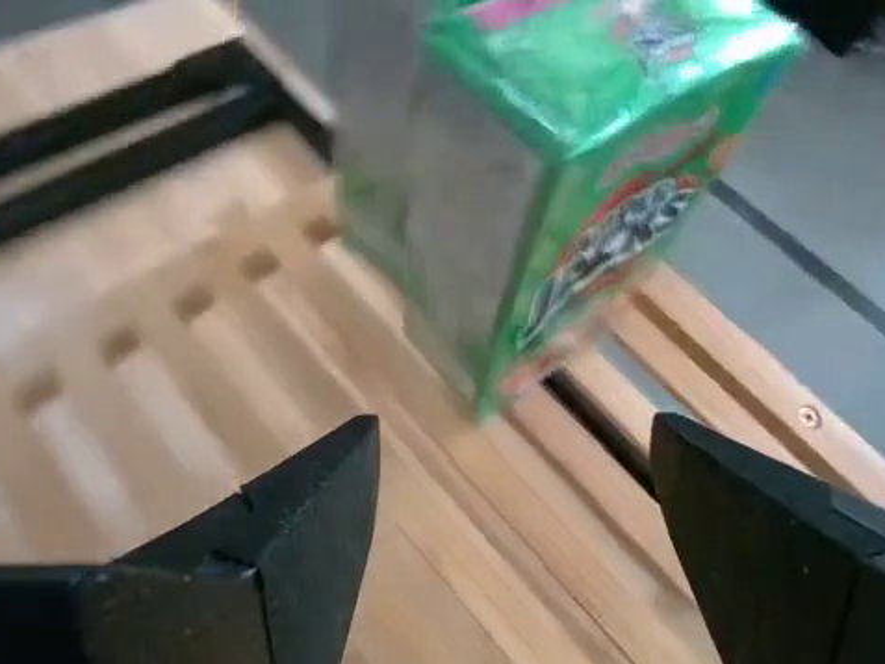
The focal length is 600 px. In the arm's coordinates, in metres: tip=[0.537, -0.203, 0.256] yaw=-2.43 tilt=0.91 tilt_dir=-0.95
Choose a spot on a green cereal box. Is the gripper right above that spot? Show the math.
Green cereal box: at (585, 99)
Going straight down, the gripper lands at: (466, 543)
Error right in the image ~ 0.005 m
Error up in the image ~ 0.051 m
Image right, in the arm's axes = (cos(yaw), sin(yaw)) = (cos(-2.43), sin(-2.43)) = (-0.757, -0.653)
Image up, in the arm's axes = (-sin(yaw), cos(yaw)) = (0.653, -0.757)
Move = error right * image right + error up * image up = 0.005 * (-0.757, -0.653) + 0.051 * (0.653, -0.757) = (0.030, -0.042) m
Target = tip + move = (0.537, -0.203) + (0.030, -0.042) = (0.567, -0.245) m
Length of the move = sqrt(0.030**2 + (-0.042)**2) = 0.052 m
Lined up (within 0.02 m)? 0.052 >= 0.02, so no
